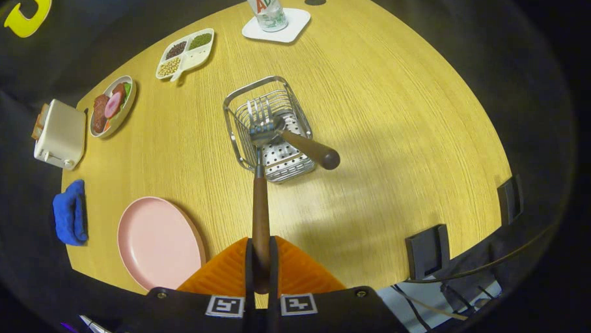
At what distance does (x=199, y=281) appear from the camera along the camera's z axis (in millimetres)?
82

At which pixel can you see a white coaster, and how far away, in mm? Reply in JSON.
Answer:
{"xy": [296, 21], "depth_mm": 329}

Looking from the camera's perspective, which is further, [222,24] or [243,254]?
[222,24]

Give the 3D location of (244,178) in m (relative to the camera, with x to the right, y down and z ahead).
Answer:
(-0.067, 0.018, 0.275)

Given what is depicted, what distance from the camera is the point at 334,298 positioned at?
69 millimetres

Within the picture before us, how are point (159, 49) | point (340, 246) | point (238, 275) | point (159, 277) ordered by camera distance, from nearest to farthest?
point (238, 275) → point (340, 246) → point (159, 277) → point (159, 49)

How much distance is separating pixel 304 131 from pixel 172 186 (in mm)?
225

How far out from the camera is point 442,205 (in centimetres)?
21.1

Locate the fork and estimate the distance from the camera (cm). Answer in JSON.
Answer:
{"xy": [260, 199], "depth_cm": 15.5}

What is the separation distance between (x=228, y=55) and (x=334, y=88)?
9.12 inches

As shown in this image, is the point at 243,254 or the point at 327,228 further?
the point at 327,228

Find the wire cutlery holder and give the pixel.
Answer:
(271, 128)

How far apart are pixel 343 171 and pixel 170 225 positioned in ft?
0.854

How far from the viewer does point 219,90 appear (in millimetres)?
330

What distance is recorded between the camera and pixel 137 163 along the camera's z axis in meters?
0.327

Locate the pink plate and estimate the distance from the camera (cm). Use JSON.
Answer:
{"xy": [157, 242], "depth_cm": 26.6}

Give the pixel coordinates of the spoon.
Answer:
(297, 144)

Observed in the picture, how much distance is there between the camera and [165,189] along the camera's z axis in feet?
0.973

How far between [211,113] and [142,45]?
20.38 inches

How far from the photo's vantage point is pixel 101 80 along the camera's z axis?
19.60 inches

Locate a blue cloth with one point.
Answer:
[70, 212]

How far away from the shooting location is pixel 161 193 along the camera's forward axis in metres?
0.294

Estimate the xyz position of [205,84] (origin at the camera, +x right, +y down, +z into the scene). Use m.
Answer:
(-0.163, -0.175, 0.343)
